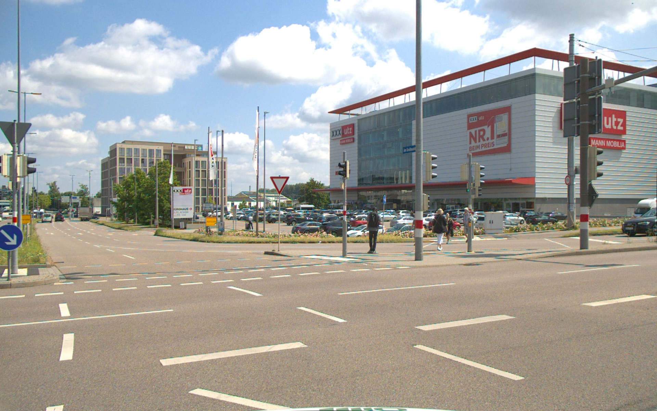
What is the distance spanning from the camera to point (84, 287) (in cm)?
1222

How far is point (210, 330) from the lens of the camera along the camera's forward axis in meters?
7.19

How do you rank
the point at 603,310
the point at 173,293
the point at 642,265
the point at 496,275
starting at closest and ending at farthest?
the point at 603,310
the point at 173,293
the point at 496,275
the point at 642,265

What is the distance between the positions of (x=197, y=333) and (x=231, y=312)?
4.51 feet

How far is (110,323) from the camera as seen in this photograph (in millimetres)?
7793

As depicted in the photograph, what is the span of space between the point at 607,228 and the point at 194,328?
30.6 meters

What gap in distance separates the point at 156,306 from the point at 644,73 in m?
15.6

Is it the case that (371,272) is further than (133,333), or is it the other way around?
(371,272)

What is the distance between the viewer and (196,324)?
24.8 ft

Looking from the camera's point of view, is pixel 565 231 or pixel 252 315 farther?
pixel 565 231

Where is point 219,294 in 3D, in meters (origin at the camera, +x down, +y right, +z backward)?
(1.67, -2.19, -10.54)

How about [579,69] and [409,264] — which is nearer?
[409,264]

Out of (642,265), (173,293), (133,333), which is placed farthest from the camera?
(642,265)

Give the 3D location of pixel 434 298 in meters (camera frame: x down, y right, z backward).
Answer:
(1.52, 1.67, -9.16)

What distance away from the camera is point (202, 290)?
11.2 meters

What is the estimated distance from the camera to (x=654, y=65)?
1654 cm

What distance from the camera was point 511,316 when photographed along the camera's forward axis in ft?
24.5

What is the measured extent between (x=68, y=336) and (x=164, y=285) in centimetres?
528

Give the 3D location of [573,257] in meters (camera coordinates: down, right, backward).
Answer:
(1.54, 7.01, -16.17)

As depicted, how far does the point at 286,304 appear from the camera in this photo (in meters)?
9.01

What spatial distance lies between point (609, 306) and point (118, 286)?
32.1ft

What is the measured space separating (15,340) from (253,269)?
860cm

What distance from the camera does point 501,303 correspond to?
28.1 feet
